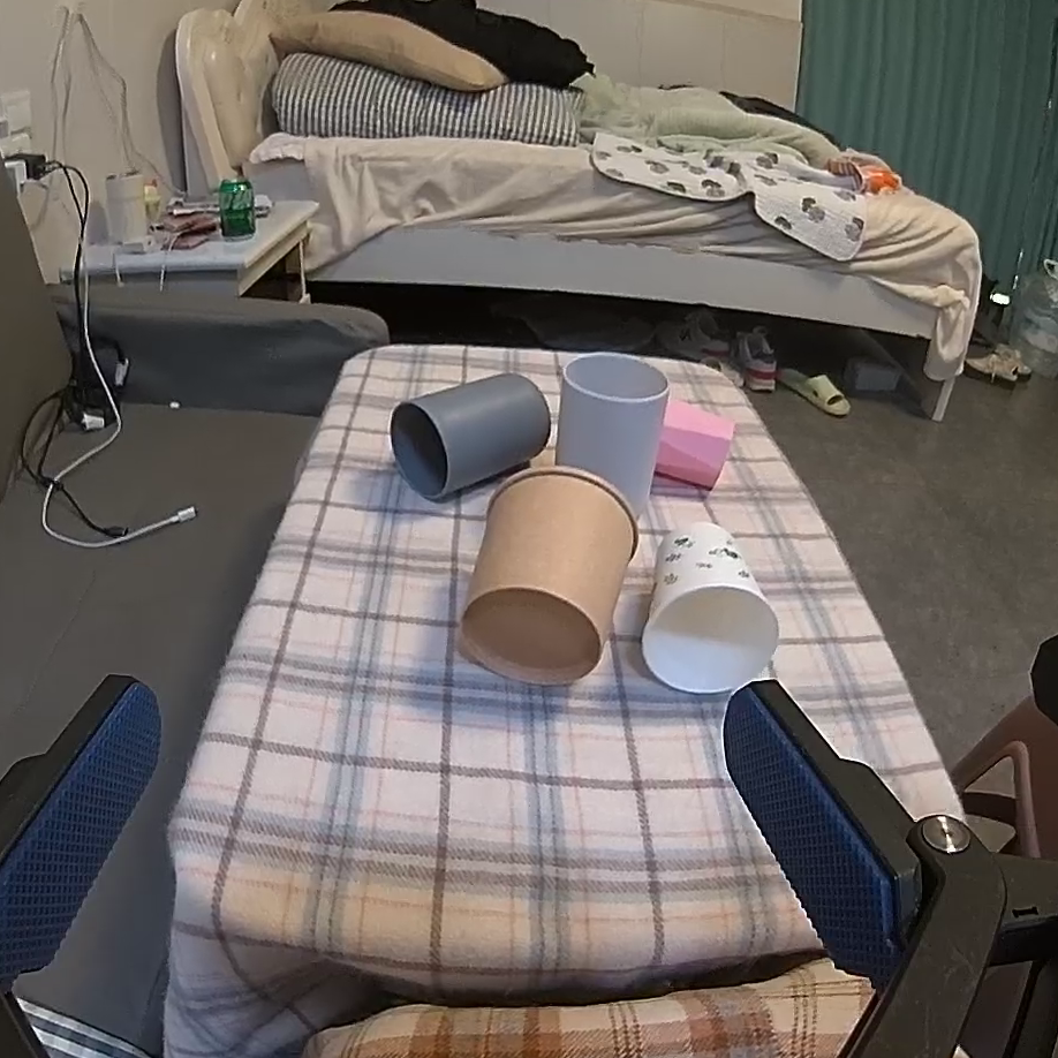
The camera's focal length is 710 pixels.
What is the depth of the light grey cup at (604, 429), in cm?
45.5
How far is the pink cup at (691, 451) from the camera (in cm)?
52.8
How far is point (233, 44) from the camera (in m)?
1.55
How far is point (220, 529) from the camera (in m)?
0.79
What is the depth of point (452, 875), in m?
0.27
